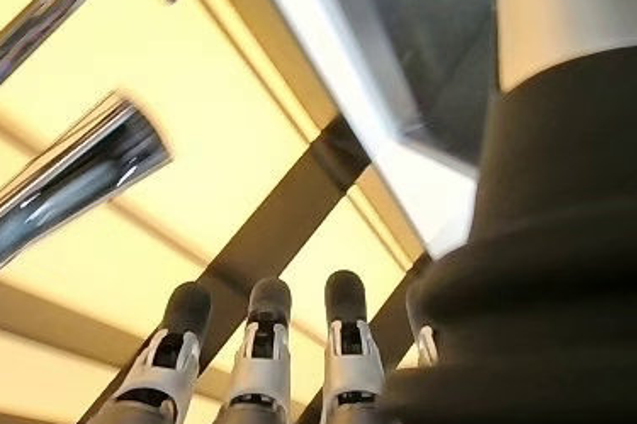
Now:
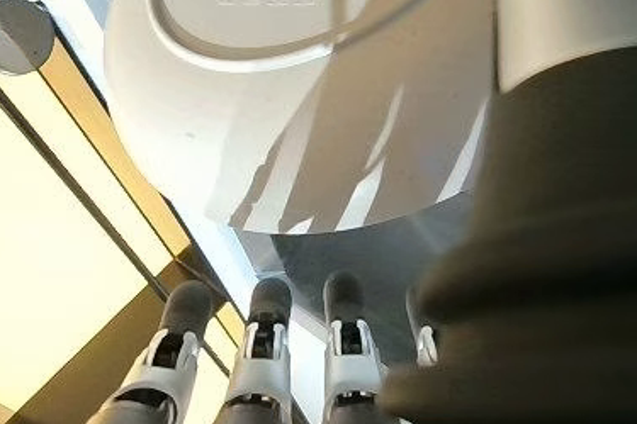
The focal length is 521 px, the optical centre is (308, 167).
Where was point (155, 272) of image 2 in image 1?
[310, 140]
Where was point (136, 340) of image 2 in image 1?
[306, 196]
